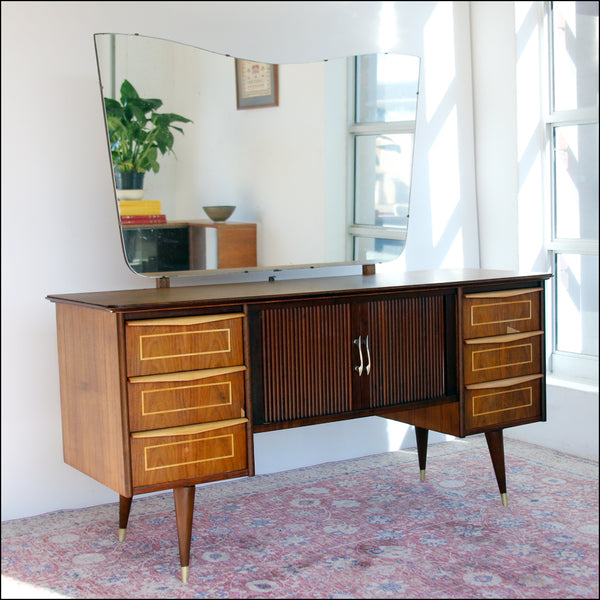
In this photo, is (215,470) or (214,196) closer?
(215,470)

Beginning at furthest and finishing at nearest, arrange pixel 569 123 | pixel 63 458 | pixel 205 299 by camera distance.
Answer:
pixel 569 123 → pixel 63 458 → pixel 205 299

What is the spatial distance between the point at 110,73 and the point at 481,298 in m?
1.29

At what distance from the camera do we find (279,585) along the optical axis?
2.18 metres

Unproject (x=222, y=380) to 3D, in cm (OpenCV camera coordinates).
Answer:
(-20, 21, 222)

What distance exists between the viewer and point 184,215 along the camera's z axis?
102 inches

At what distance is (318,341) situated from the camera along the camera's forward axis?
2.41 m

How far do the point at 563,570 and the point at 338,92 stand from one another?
65.4 inches

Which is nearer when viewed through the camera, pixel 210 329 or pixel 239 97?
pixel 210 329

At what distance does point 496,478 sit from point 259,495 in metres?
0.78

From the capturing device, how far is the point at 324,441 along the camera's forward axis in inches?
125

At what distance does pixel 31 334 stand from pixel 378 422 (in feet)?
4.51

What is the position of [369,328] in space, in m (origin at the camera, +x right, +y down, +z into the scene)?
(0.20, 0.08, 2.49)

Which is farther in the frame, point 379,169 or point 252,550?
point 379,169

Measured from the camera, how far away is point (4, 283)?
2.53m

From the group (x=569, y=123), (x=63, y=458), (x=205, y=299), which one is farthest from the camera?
(x=569, y=123)

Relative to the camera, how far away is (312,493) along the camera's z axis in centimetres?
287

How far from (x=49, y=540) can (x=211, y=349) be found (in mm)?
794

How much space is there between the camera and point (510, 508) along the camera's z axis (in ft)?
8.91

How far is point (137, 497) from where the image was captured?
112 inches

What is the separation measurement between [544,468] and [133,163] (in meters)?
1.81

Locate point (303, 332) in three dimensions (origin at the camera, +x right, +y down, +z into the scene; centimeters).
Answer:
(1, 9, 238)

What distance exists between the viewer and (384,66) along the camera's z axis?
119 inches
